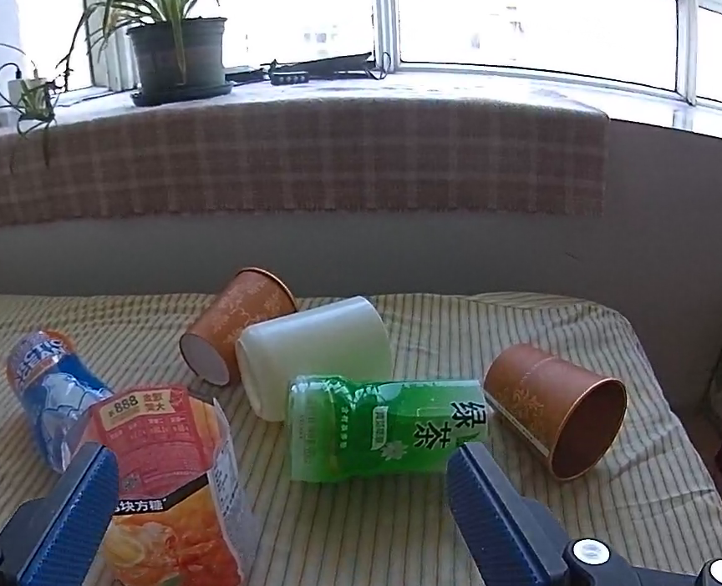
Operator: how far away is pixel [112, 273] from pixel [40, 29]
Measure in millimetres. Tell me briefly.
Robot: The straight-line distance between pixel [40, 29] and pixel [112, 273] is 745 mm.
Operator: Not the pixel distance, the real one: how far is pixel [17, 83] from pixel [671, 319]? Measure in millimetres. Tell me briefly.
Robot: Pixel [671, 319] lies at a distance from pixel [17, 83] of about 1126 mm.
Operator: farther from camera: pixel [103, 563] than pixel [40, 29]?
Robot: No
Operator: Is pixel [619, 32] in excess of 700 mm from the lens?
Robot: Yes
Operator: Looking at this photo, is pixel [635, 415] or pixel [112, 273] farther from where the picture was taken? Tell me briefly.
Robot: Comparing pixel [112, 273] and pixel [635, 415], the more distant object is pixel [112, 273].
